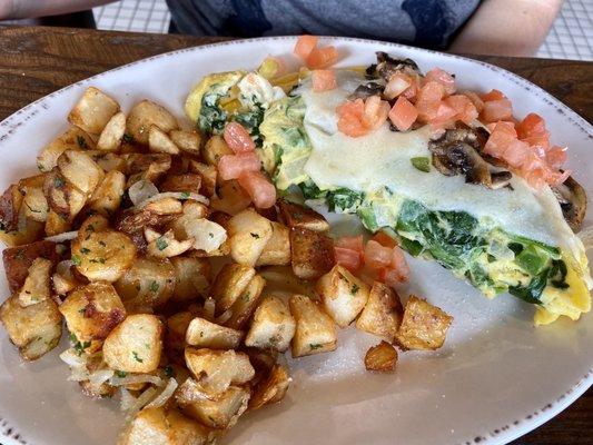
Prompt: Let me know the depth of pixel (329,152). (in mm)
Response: 497mm

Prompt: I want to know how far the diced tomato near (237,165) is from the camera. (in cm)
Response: 51.2cm

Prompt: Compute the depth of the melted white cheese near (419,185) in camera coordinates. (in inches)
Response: 18.8in

